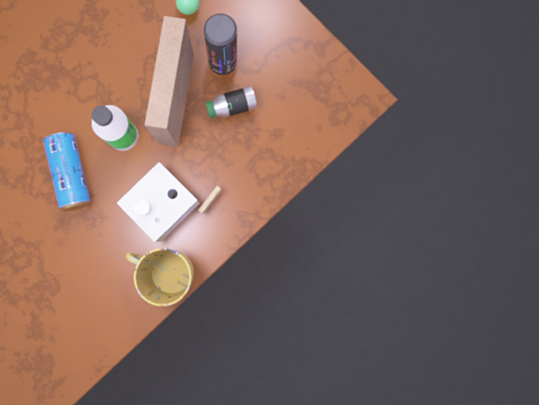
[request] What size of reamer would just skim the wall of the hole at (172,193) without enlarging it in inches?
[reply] 0.7
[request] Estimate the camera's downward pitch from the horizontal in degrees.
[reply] 83
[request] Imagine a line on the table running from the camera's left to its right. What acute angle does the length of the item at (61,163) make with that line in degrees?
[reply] 74
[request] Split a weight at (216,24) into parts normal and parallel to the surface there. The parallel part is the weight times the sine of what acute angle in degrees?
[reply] 0
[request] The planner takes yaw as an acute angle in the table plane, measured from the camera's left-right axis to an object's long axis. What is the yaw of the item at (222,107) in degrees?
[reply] 16
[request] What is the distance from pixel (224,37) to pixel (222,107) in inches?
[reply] 4.9
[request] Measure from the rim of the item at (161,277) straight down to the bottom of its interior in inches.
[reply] 4.0
